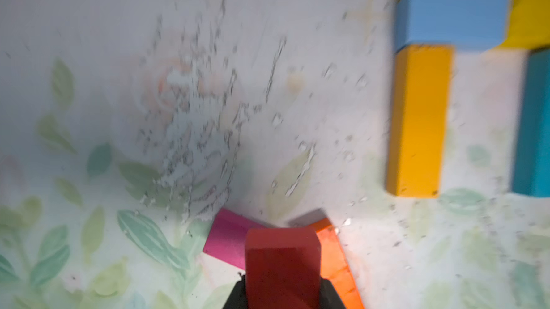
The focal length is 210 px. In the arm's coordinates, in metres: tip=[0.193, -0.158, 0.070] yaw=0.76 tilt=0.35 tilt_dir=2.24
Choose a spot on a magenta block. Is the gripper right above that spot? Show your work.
Magenta block: pixel (224, 243)
Spot straight below the gripper: (282, 281)
Error right in the picture ≈ -0.039 m
Error up in the picture ≈ -0.011 m (as if seen from straight overhead; perspective puts the point's pixel above the landing spot)
Picture right, in the arm's axes = (cos(yaw), sin(yaw)) = (cos(0.76), sin(0.76)) = (0.725, 0.689)
Picture up, in the arm's axes = (-sin(yaw), cos(yaw)) = (-0.689, 0.725)
Move = error right * picture right + error up * picture up = -0.039 * (0.725, 0.689) + (-0.011) * (-0.689, 0.725) = (-0.021, -0.035) m
Goal = tip + move = (0.193, -0.158) + (-0.021, -0.035) = (0.172, -0.193) m
Distance to move = sqrt((-0.021)^2 + (-0.035)^2) = 0.041 m
Lined up (within 0.02 m)? 0.041 >= 0.02, so no
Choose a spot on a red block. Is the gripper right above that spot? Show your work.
Red block: pixel (282, 251)
Spot straight below the gripper: (282, 281)
Error right in the picture ≈ -0.001 m
Error up in the picture ≈ 0.024 m
Picture right, in the arm's axes = (cos(yaw), sin(yaw)) = (cos(0.76), sin(0.76)) = (0.725, 0.689)
Picture up, in the arm's axes = (-sin(yaw), cos(yaw)) = (-0.689, 0.725)
Move = error right * picture right + error up * picture up = -0.001 * (0.725, 0.689) + 0.024 * (-0.689, 0.725) = (-0.017, 0.017) m
Goal = tip + move = (0.193, -0.158) + (-0.017, 0.017) = (0.176, -0.141) m
Distance to move = sqrt((-0.017)^2 + 0.017^2) = 0.024 m
Lined up (within 0.02 m)? 0.024 >= 0.02, so no
